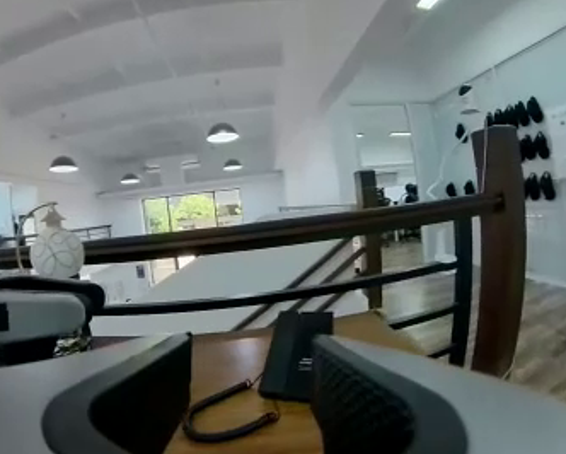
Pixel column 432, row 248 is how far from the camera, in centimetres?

Close to 366.9 cm.

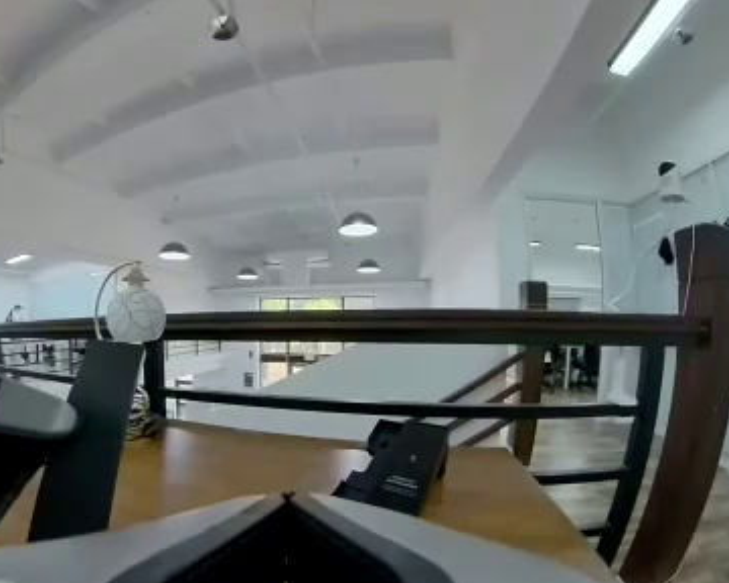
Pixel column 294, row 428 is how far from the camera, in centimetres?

Close to 201.7 cm.

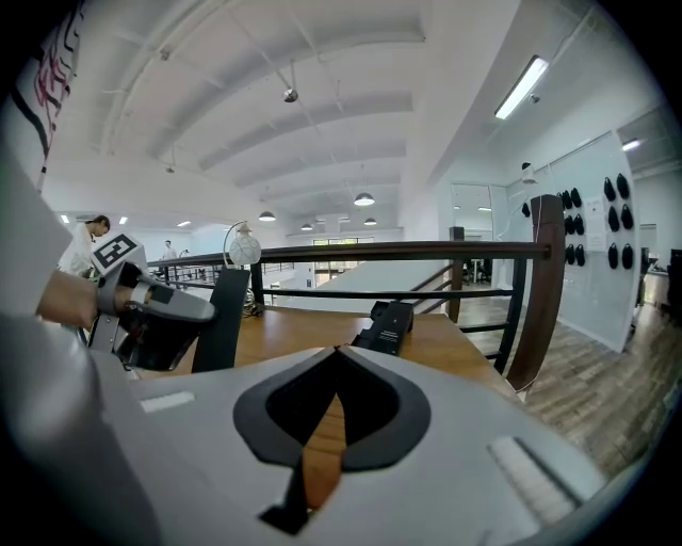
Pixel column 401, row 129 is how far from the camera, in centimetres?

Close to 288.5 cm.

